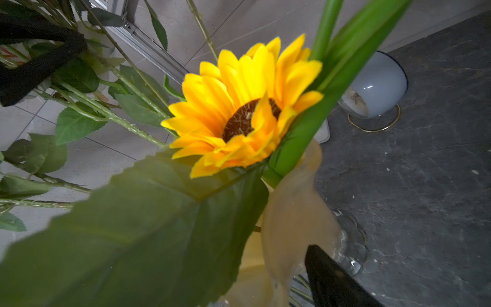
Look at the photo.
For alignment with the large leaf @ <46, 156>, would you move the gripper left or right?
left

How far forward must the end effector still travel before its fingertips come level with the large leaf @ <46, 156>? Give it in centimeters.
8

